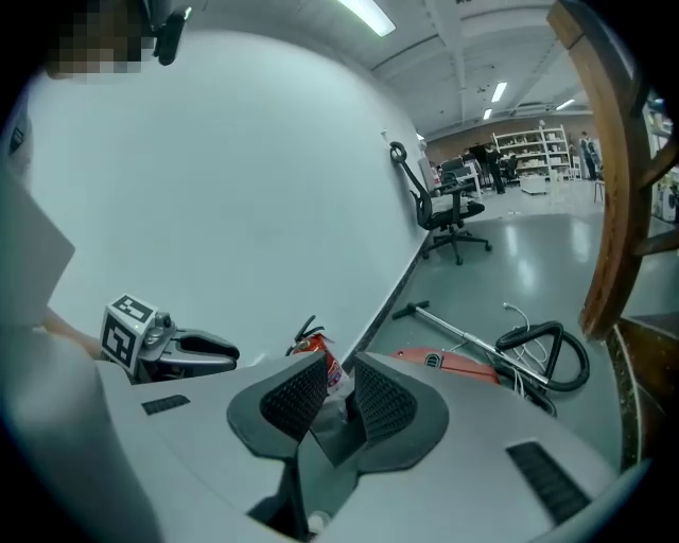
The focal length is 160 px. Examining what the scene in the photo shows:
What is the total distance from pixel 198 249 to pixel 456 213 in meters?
1.54

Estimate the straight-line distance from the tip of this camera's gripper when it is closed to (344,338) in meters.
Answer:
0.73

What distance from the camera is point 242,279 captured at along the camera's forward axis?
0.47m

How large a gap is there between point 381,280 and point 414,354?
732 millimetres

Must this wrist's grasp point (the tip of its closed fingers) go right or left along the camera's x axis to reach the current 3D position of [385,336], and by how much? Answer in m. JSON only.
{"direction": "right", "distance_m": 0.273}

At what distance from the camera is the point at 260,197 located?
0.50 meters

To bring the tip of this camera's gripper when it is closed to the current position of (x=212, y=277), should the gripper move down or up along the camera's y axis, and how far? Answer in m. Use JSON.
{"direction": "up", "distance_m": 0.040}

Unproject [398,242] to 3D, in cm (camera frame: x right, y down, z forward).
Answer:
(45.4, -24.5, 123.2)

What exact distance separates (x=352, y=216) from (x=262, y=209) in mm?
490

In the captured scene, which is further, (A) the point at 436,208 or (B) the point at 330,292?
(A) the point at 436,208

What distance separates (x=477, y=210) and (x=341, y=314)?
1.33 metres

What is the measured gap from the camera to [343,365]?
0.75 meters

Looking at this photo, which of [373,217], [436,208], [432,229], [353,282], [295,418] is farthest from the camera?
[432,229]

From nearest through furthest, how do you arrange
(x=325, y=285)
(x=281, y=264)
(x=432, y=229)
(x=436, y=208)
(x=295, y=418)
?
1. (x=295, y=418)
2. (x=281, y=264)
3. (x=325, y=285)
4. (x=436, y=208)
5. (x=432, y=229)

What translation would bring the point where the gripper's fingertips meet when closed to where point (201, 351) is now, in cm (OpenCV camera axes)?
(-21.0, 6.9, 7.8)

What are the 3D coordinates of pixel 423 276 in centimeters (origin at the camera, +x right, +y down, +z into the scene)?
(71.1, 3.0, 129.8)

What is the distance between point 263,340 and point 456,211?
1481 mm

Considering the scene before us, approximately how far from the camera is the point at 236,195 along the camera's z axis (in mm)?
438

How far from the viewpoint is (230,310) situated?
0.43 m

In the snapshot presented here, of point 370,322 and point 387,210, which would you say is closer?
point 370,322

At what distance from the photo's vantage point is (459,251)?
1.37 meters

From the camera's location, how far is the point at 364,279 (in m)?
0.91

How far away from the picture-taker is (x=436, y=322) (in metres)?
0.83

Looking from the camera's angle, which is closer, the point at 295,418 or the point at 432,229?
the point at 295,418

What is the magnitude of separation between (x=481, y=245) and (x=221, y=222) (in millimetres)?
1968

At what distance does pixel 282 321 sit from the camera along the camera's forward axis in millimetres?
561

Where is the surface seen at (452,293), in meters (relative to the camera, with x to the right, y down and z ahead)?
(0.769, 0.142, 0.979)
